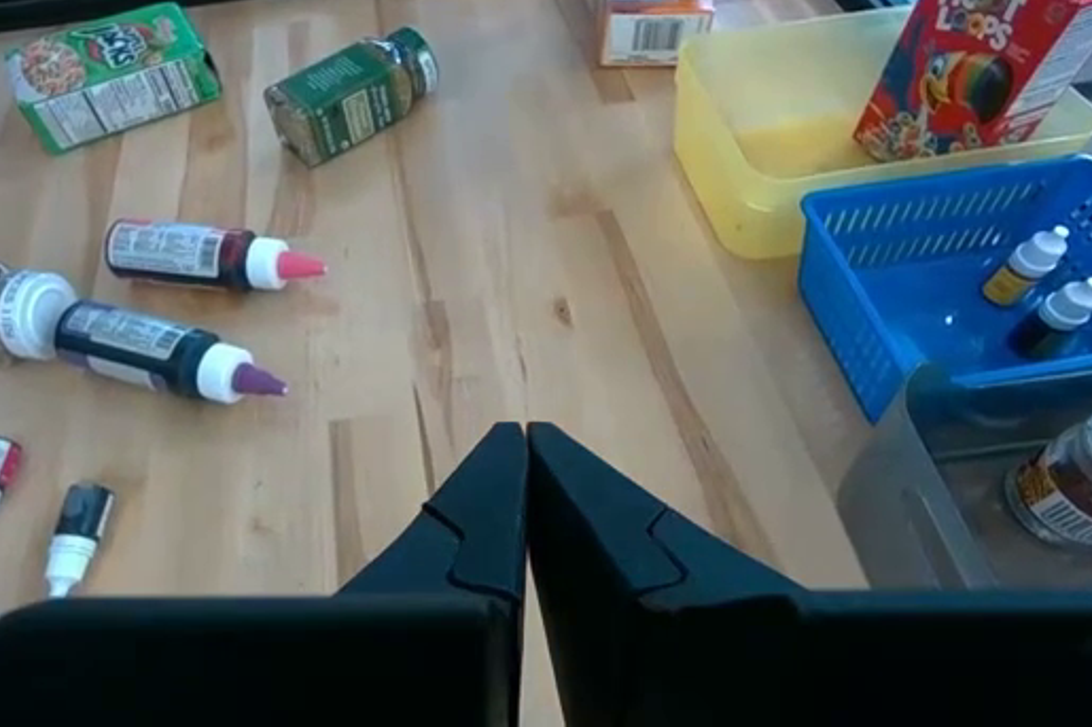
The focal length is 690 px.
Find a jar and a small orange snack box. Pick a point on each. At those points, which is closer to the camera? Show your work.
Jar: pixel (1080, 490), depth ≈ 26.0 cm
Small orange snack box: pixel (656, 7), depth ≈ 45.5 cm
Depths: 26.0 < 45.5
Closer: jar
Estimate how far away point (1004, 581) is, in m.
0.281
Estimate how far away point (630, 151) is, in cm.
43.9
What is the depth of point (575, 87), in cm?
47.9
